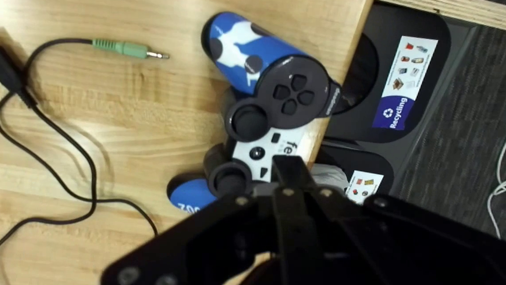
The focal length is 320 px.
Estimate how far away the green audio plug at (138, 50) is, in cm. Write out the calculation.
Real size ≈ 5.2 cm
Opposite edges: (91, 42), (169, 56)
Size in the image = √((169 − 91)² + (56 − 42)²) = 79 px
Depth = focal length × real size / size in the image = 320 × 5.2 / 79 = 21.1 cm
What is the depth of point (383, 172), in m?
0.822
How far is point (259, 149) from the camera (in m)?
0.222
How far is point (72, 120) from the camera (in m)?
0.252
